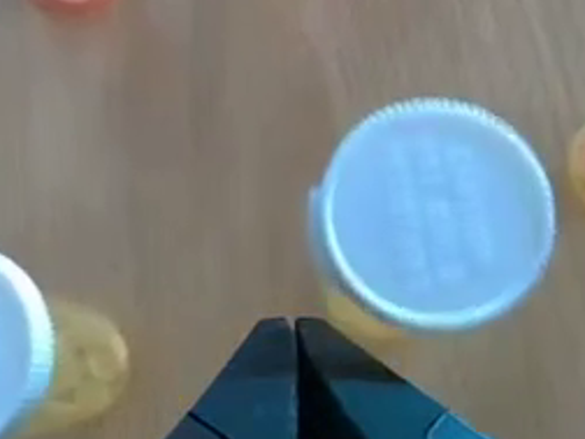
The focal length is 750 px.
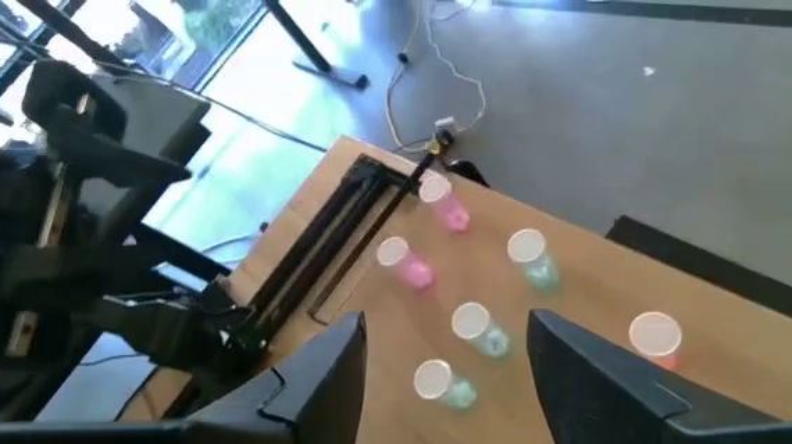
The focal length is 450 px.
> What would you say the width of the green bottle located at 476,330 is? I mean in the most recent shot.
0.023m
